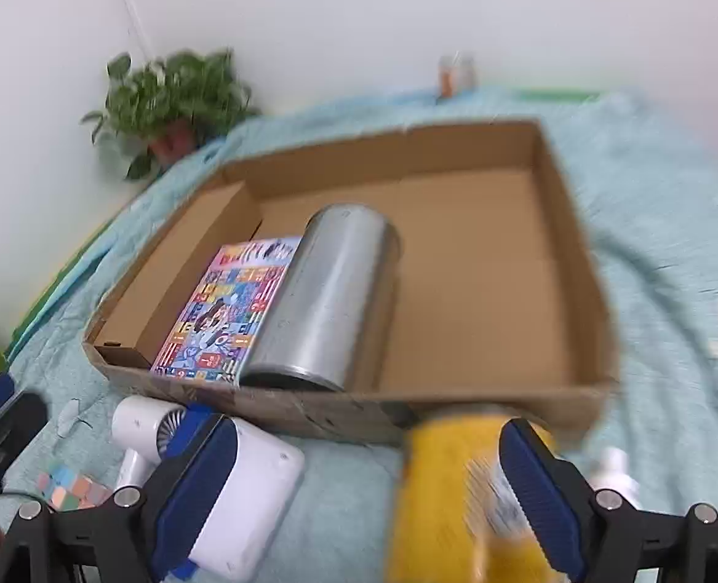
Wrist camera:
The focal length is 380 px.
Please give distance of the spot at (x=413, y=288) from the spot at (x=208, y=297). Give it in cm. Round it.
The segment joining the spot at (x=413, y=288) and the spot at (x=208, y=297) has a length of 19 cm.
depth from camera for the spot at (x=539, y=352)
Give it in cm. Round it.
The range from the camera to the spot at (x=539, y=352) is 23 cm.
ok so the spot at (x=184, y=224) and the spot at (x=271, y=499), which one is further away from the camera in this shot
Comparing the spot at (x=184, y=224) with the spot at (x=271, y=499), the object at greater depth is the spot at (x=184, y=224).
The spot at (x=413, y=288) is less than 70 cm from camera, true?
Yes
